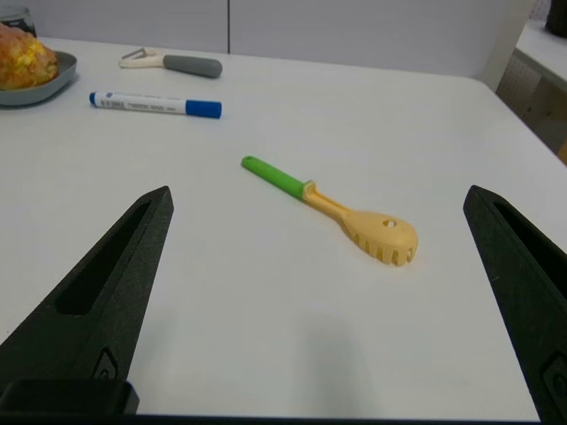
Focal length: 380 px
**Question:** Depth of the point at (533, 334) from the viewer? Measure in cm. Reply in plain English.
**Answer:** The distance between the lens and the point at (533, 334) is 8.2 centimetres.

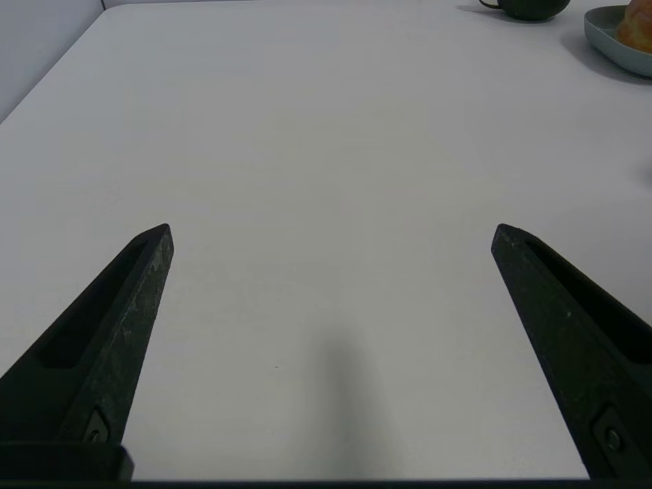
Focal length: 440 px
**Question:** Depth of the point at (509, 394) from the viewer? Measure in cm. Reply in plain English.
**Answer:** The distance between the lens and the point at (509, 394) is 18.4 centimetres.

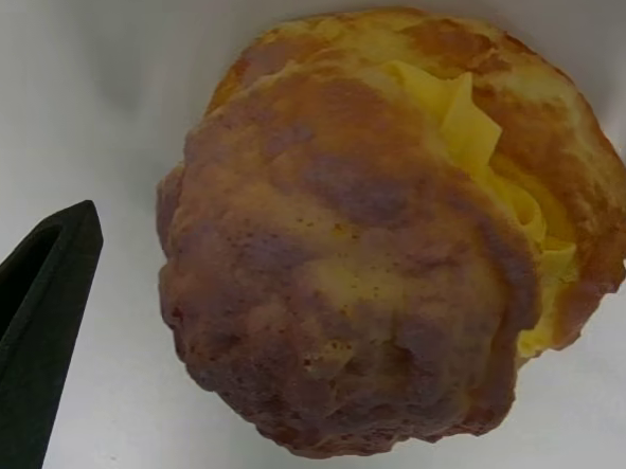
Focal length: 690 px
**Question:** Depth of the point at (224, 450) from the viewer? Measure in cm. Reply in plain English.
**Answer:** The distance between the lens and the point at (224, 450) is 21.3 centimetres.

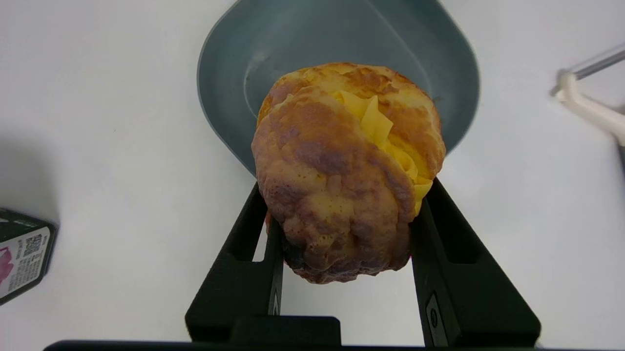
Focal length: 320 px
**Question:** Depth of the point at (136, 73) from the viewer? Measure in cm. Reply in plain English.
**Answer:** The distance between the lens and the point at (136, 73) is 18.7 centimetres.

